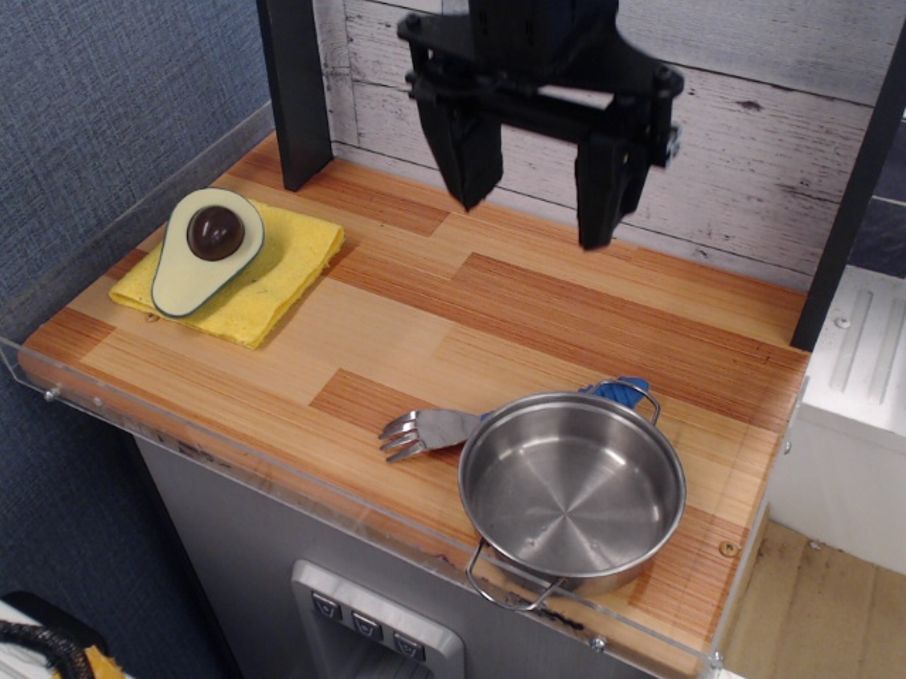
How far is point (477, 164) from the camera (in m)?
0.32
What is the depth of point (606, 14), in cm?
27.8
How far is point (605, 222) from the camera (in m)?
0.29
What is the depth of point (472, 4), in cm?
25.7
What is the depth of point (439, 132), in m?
0.30
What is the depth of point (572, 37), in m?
0.26
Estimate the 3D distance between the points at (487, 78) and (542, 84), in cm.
4.6
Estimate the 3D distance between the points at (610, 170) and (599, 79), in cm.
2.8
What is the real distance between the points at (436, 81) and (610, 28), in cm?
6.0
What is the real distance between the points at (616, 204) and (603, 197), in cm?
0.5
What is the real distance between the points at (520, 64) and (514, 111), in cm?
2.6
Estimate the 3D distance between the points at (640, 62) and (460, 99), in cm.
6.5
